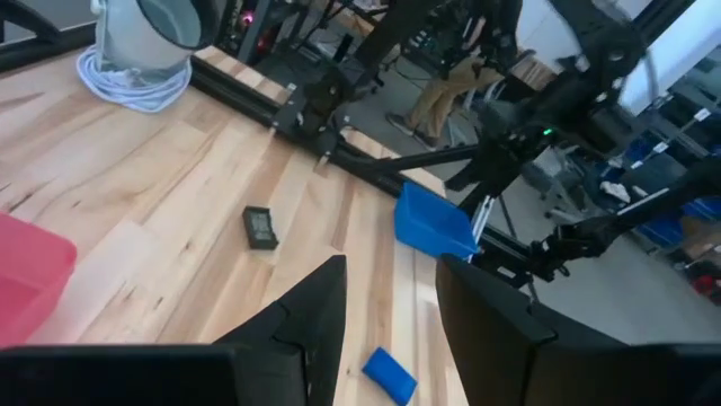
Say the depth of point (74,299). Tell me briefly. 32.4 cm.
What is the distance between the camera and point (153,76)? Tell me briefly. Roughly 54.5 cm from the viewpoint.
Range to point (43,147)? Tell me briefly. Looks like 41.1 cm.
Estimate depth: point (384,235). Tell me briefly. The depth is 64.3 cm.
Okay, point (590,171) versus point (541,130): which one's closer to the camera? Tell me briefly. Point (541,130) is the nearer one.
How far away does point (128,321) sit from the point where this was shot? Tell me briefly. The camera is 33.5 cm from point (128,321).
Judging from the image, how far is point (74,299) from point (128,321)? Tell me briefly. approx 4.9 cm
